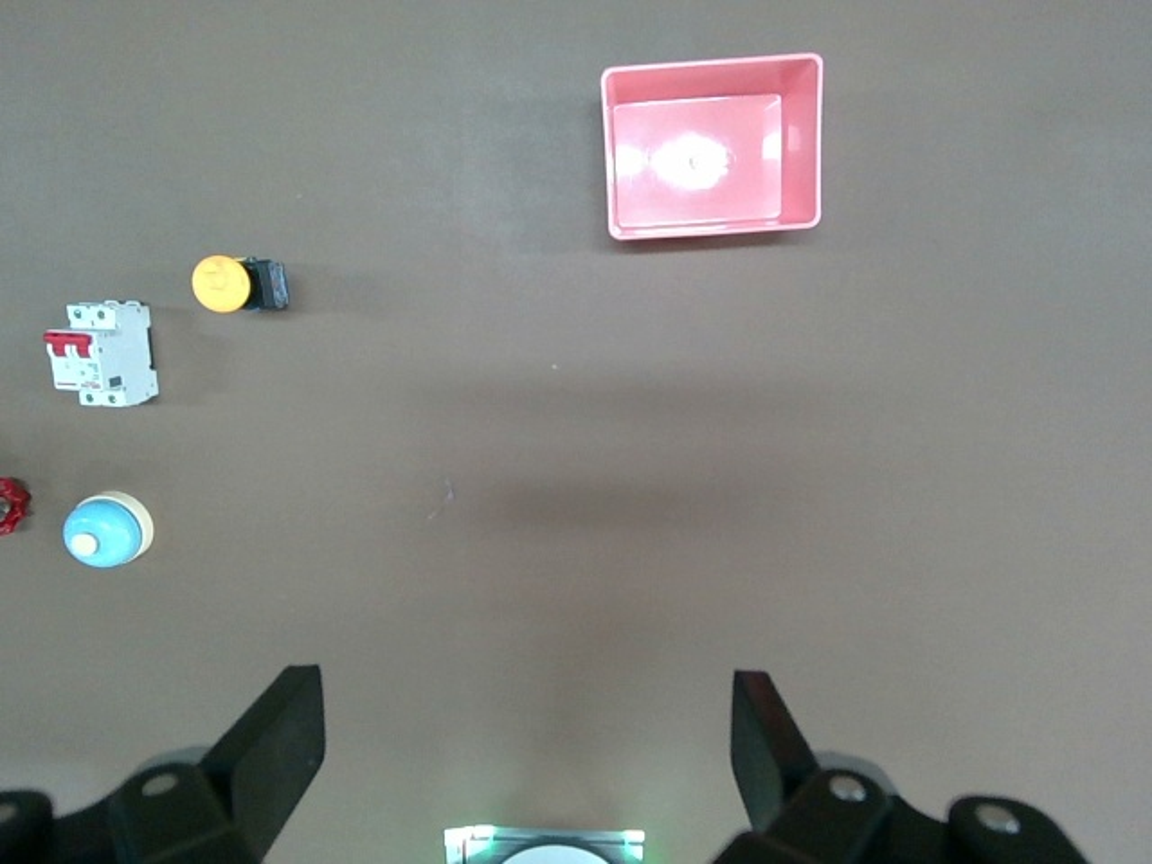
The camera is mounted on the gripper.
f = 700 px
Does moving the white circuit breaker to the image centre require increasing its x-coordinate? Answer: yes
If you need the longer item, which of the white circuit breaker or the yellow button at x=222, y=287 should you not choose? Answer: the yellow button
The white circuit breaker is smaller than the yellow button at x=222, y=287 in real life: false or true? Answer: false
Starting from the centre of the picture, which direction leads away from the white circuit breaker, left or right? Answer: right
